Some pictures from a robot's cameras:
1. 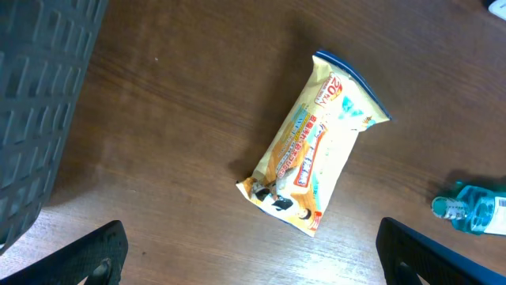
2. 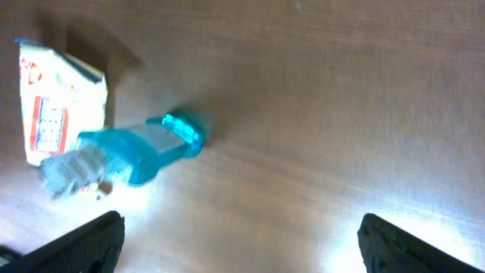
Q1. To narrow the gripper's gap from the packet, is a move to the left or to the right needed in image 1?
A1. right

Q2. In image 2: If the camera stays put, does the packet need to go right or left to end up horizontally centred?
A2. right

